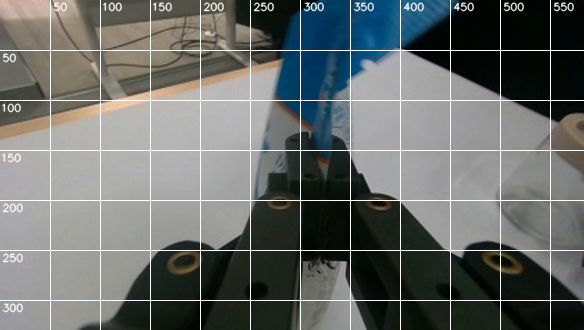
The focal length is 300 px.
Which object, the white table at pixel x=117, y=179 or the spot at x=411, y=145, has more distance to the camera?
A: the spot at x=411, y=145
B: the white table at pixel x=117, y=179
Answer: A
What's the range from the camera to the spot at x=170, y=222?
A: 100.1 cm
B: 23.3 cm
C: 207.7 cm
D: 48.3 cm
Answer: B
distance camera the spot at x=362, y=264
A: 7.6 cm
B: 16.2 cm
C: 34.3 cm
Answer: A
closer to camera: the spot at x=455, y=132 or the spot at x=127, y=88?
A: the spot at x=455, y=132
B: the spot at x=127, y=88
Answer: A
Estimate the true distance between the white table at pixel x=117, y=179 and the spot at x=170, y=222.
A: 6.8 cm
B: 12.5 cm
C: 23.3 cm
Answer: A
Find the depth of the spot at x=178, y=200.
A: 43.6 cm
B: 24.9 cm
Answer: B
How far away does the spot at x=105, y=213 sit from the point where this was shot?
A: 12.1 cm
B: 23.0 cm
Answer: B
